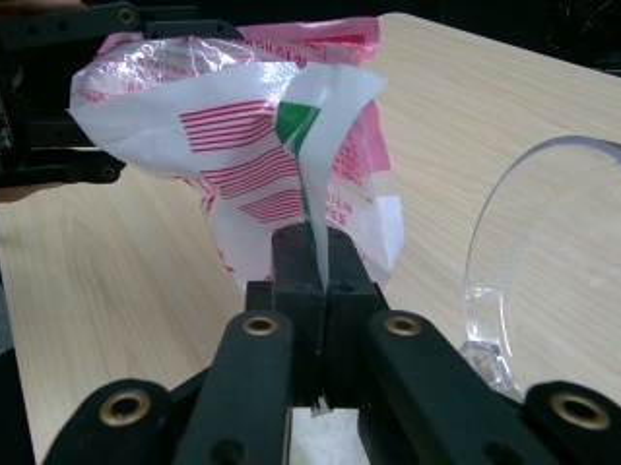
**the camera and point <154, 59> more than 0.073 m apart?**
Yes

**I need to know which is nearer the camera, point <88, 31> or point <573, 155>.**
Point <573, 155> is closer to the camera.

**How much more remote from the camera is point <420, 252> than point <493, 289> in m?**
Looks like 0.164 m.

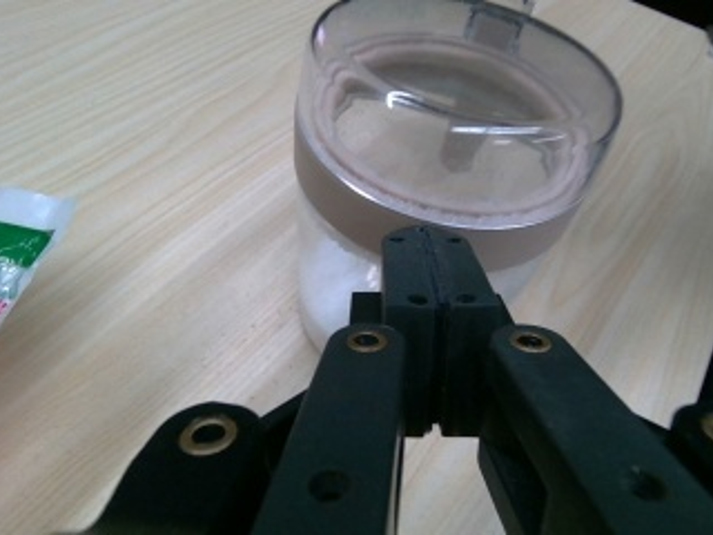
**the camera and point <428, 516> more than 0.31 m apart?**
No

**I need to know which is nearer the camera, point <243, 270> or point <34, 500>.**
Point <34, 500> is closer to the camera.

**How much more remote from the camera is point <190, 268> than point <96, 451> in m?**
Looks like 0.044 m.

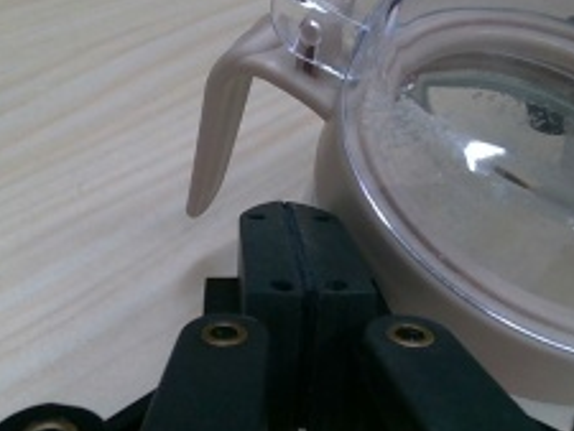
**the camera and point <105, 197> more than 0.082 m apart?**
Yes

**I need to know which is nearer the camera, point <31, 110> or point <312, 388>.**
Point <312, 388> is closer to the camera.

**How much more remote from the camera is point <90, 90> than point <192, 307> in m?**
Looks like 0.047 m.

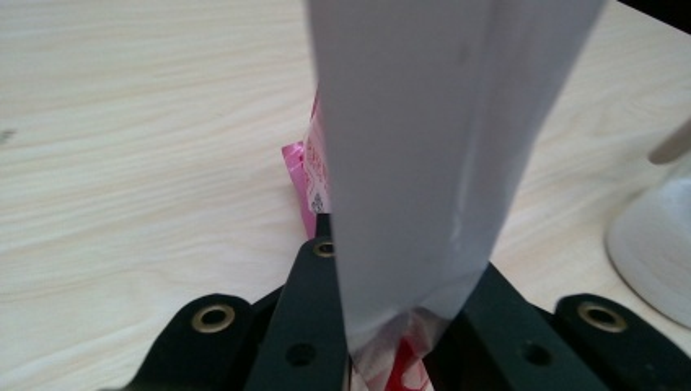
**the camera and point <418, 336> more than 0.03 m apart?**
Yes

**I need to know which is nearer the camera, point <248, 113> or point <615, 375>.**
Point <615, 375> is closer to the camera.

